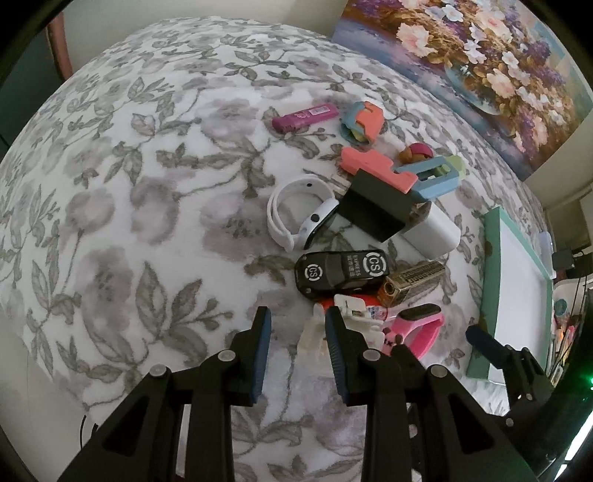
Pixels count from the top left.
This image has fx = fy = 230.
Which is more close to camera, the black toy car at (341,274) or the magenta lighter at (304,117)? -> black toy car
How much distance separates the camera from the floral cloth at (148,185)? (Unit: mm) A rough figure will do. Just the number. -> 158
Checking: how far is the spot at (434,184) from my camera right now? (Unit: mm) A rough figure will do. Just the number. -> 168
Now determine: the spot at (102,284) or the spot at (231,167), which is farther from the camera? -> spot at (231,167)
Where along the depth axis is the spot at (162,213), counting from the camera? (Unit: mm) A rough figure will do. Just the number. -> 155
